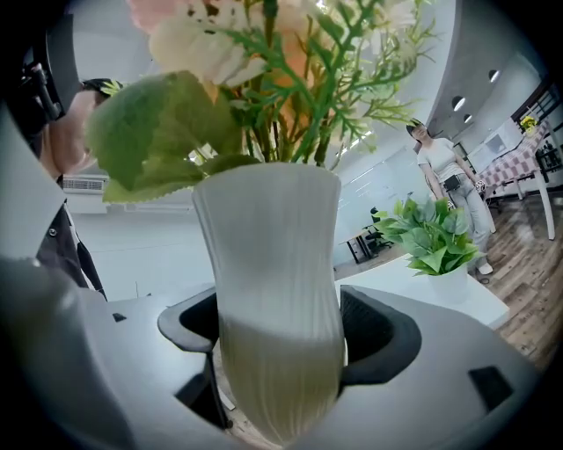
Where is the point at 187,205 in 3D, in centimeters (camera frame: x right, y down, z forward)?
(-235.1, -40.7, 285.8)

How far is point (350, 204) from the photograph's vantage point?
4.39 metres

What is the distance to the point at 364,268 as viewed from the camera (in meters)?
2.82

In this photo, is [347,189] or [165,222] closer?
[165,222]

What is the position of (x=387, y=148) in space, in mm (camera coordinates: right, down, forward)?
(3541, -2476, 3497)

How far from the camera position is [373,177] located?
3.89 m

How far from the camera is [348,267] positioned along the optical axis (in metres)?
3.58

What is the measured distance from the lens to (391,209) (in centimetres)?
359.1

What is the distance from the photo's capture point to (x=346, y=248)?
4.45 m

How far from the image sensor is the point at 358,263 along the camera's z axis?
138.64 inches

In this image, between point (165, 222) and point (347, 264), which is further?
point (347, 264)

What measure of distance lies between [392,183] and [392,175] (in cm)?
26.9

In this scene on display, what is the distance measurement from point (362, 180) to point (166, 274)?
6371 mm

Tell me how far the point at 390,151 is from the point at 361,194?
1.82 metres

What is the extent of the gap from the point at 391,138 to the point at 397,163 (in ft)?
3.02

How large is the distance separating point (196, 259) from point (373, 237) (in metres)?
5.07

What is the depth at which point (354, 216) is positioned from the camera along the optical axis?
4298 millimetres

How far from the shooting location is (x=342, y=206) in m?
4.56

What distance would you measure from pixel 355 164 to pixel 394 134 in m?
1.82

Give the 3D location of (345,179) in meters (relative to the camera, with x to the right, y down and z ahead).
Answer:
(2.259, -1.532, 4.471)
